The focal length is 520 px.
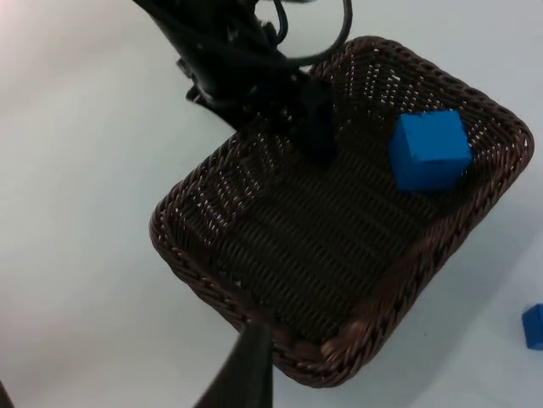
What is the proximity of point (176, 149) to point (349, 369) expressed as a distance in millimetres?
276

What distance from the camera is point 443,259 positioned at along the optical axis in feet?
1.242

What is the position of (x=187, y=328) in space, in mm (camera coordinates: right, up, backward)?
(-67, -89, -420)

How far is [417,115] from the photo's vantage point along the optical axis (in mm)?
442

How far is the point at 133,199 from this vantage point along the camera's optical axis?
47.9 cm

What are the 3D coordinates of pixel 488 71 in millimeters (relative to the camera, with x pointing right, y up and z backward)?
(235, 159, -564)

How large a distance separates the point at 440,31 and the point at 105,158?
39.6cm

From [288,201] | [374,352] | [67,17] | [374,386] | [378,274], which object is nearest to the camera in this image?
[374,352]

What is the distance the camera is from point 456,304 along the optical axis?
43.4cm

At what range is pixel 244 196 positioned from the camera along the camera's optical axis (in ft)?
1.491

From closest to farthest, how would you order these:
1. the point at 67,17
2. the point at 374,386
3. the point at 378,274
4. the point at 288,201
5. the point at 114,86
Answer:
the point at 374,386
the point at 378,274
the point at 288,201
the point at 114,86
the point at 67,17

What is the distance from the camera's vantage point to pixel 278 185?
47.3 cm

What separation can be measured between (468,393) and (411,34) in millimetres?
392

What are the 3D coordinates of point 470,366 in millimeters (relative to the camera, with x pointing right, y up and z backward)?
(157, -116, -409)

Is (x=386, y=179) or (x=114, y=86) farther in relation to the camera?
(x=114, y=86)

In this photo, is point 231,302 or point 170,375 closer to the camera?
point 231,302

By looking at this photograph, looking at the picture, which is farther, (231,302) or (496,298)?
(496,298)

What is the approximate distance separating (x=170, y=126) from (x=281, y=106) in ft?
0.543

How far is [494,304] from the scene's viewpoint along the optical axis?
435mm

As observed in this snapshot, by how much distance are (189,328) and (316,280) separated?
0.110m

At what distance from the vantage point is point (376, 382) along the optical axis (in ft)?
1.318

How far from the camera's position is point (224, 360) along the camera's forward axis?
408 mm

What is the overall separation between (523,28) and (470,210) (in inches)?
12.67
